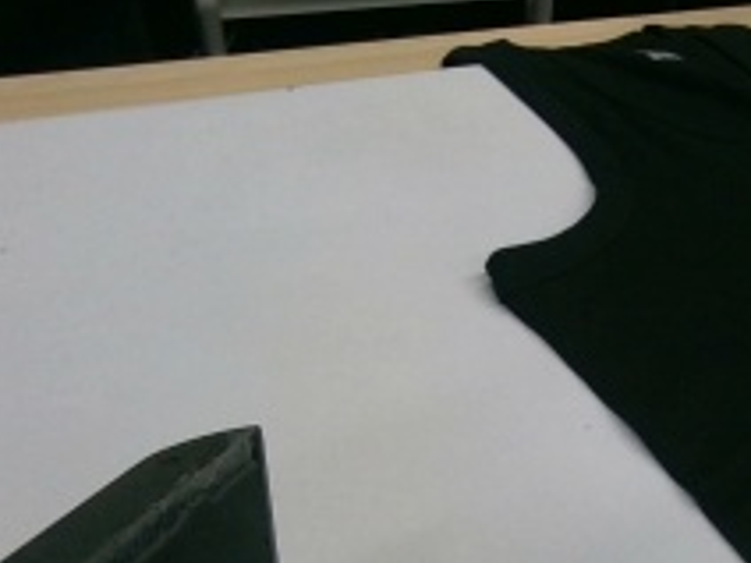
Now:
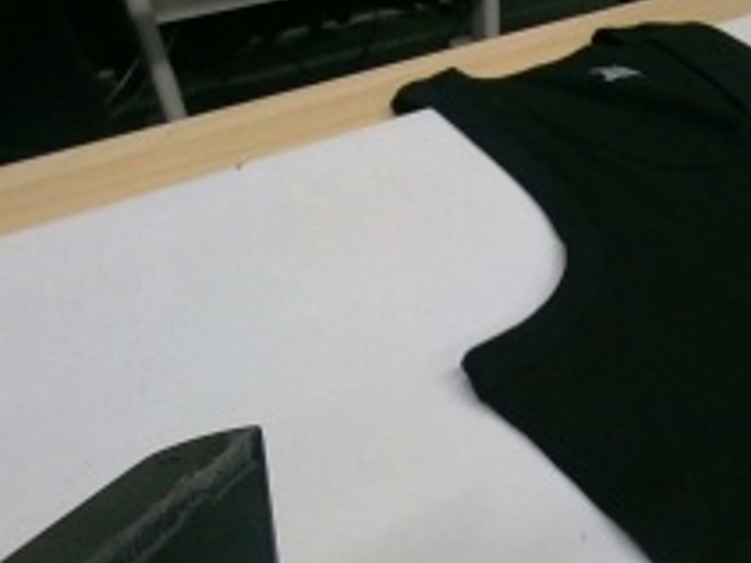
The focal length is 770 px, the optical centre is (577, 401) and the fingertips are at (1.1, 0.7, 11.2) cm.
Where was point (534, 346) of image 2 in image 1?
[558, 261]
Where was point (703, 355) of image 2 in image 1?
[720, 291]
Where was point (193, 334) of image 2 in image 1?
[230, 215]
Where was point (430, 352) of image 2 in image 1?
[457, 256]
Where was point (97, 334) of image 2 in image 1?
[136, 205]
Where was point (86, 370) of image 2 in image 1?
[122, 232]
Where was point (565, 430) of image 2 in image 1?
[580, 336]
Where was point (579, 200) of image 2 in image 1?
[613, 152]
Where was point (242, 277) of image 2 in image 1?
[283, 175]
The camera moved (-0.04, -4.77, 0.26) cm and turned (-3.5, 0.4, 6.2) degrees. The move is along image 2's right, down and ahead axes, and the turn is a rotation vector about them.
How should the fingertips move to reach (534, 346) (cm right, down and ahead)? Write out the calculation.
Match in image 1: (558, 261)
Lens distortion: small
Corrected for the turn = (558, 261) rotated by (3.5, -0.4, -6.2) degrees = (535, 215)
Parallax in y = 215 - 346 = -131 px
Pixels from centre = 215 - 401 = -186 px
Depth = (focal length · move down - pixels from centre · move ahead) / parallax = (770 · (-4.77) - (-186) · 0.26) / (-131) = (-3672.9 - (-48.36)) / (-131) = -3624.54 / (-131) = 27.7 cm
Right of the camera = (x - centre x) · depth / focal length = (534 - 577) · 27.7 / 770 = -1.5 cm
Down from the camera = (y - centre y) · depth / focal length = (346 - 401) · 27.7 / 770 = -2.0 cm
Offset = (right, down, depth) - fingertips = (-1.5, -2.0, 27.7) - (1.1, 0.7, 11.2) = (-2.6, -2.7, 16.5) cm
Between the fingers? no
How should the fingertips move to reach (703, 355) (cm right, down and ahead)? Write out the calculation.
Match in image 1: (720, 291)
Lens distortion: small
Corrected for the turn = (720, 291) rotated by (3.5, -0.4, -6.2) degrees = (701, 228)
Parallax in y = 228 - 355 = -127 px
Pixels from centre = 228 - 401 = -173 px
Depth = (focal length · move down - pixels from centre · move ahead) / parallax = (770 · (-4.77) - (-173) · 0.26) / (-127) = (-3672.9 - (-44.98)) / (-127) = -3627.92 / (-127) = 28.6 cm
Right of the camera = (x - centre x) · depth / focal length = (703 - 577) · 28.6 / 770 = 4.7 cm
Down from the camera = (y - centre y) · depth / focal length = (355 - 401) · 28.6 / 770 = -1.7 cm
Offset = (right, down, depth) - fingertips = (4.7, -1.7, 28.6) - (1.1, 0.7, 11.2) = (3.6, -2.4, 17.4) cm
Between the fingers? no
